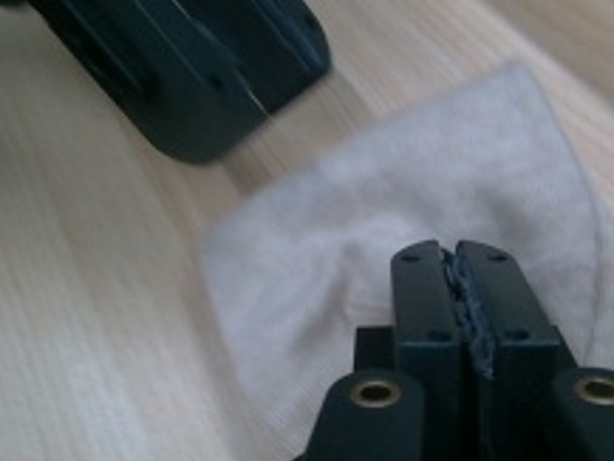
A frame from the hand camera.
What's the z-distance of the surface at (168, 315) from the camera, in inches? about 6 inches
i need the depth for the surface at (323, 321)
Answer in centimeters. about 11 centimeters
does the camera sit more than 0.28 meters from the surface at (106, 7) no
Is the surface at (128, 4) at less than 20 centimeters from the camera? yes
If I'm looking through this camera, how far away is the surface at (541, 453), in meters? about 0.07 meters
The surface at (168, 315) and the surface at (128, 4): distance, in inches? about 3 inches
